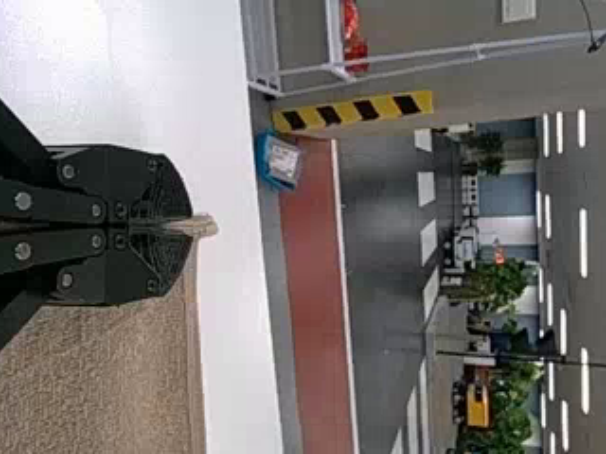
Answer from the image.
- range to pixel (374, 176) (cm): 398.5
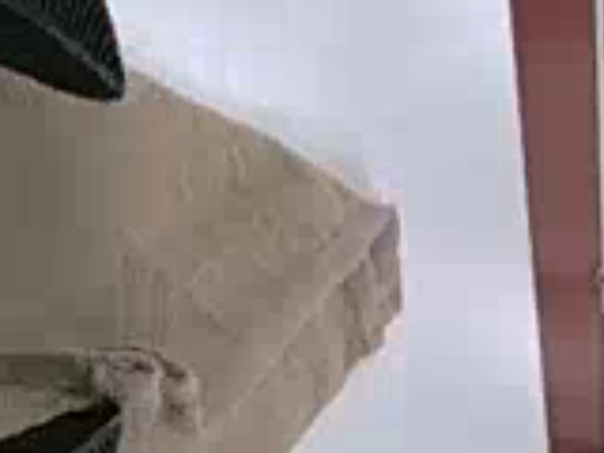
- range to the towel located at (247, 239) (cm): 32.6
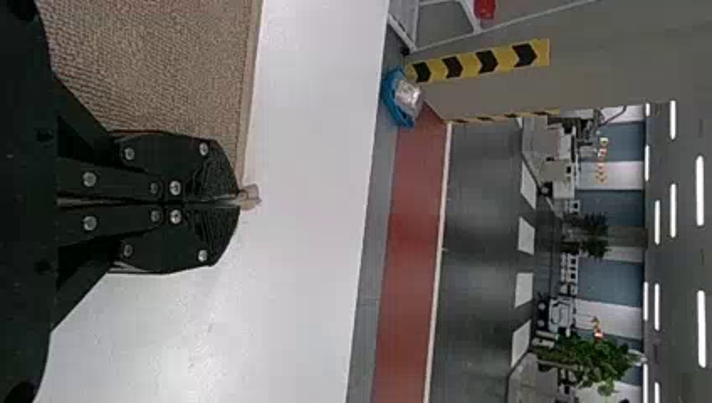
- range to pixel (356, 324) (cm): 188.5
